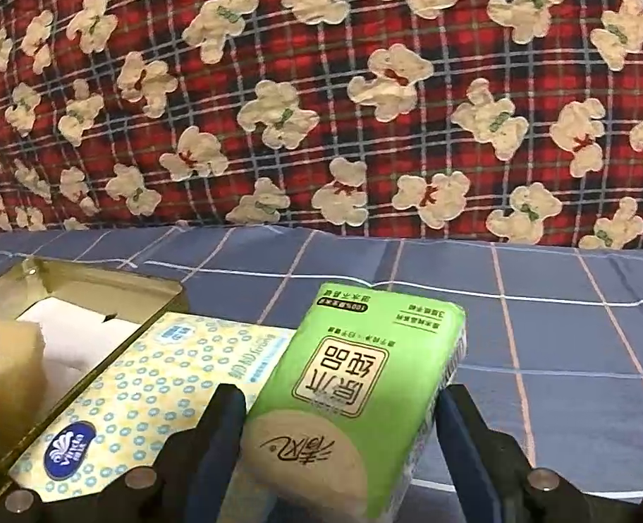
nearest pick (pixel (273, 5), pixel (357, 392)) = pixel (357, 392)
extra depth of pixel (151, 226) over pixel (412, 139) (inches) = 4.3
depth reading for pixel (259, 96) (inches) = 15.3
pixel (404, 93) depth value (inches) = 14.4
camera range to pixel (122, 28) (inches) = 14.5
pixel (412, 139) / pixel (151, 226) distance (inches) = 12.5
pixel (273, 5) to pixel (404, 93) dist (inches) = 5.7
